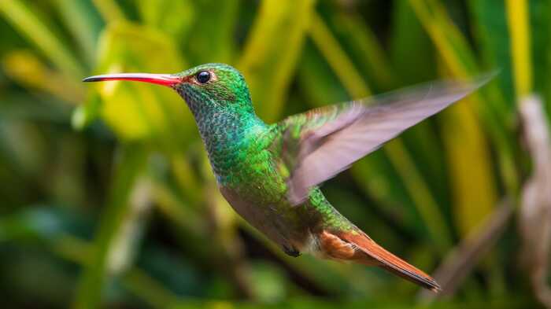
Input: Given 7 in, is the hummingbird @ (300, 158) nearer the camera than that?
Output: Nope.
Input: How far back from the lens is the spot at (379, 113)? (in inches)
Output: About 10.6 in.
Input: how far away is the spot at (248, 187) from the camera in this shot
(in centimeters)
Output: About 29.3 cm.
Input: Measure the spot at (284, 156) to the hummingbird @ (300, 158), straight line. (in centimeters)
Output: About 0.7 cm.
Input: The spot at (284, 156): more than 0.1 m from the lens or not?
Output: Yep.
